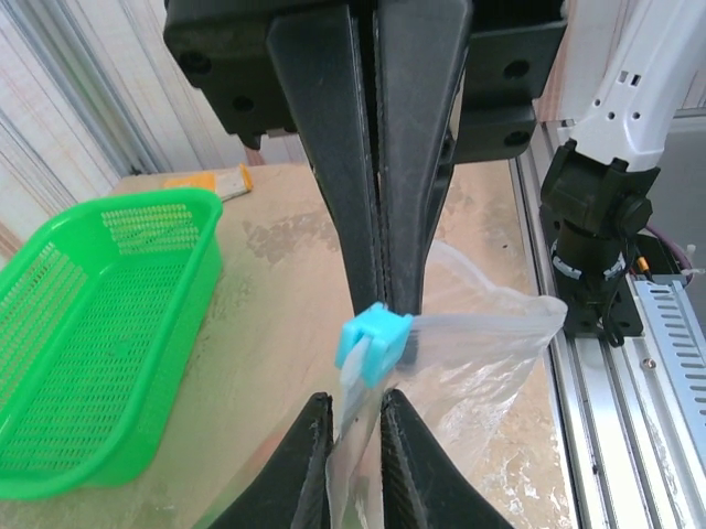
**Question:** Locate the zipper and estimate the distance from the camera (centimeters).
**Answer:** x=376, y=339, 7.6cm

